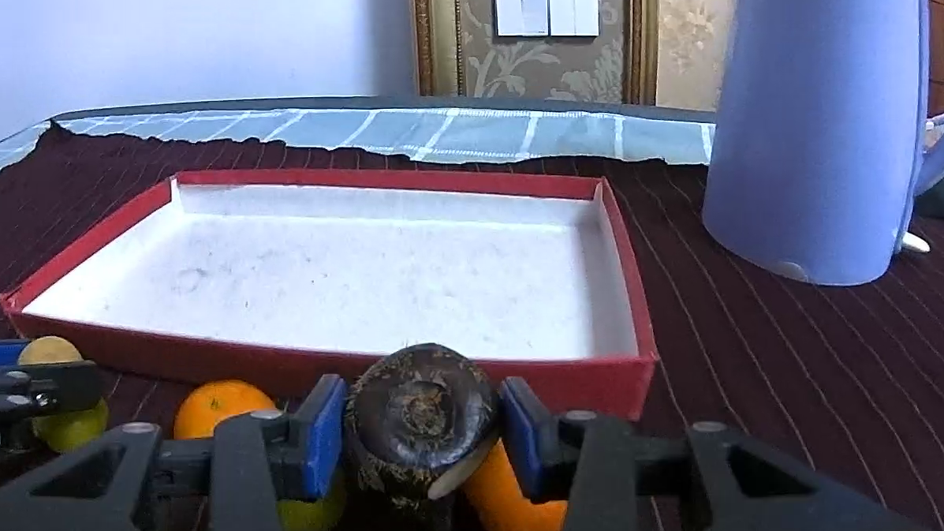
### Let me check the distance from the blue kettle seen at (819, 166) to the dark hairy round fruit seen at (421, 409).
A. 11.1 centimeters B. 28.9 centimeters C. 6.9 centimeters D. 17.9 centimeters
B

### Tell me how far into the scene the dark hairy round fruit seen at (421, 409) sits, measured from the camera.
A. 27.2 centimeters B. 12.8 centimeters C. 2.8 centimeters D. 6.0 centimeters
B

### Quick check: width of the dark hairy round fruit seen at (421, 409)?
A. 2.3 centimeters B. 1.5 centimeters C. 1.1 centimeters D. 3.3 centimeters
D

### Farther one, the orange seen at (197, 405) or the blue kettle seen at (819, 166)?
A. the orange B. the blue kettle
B

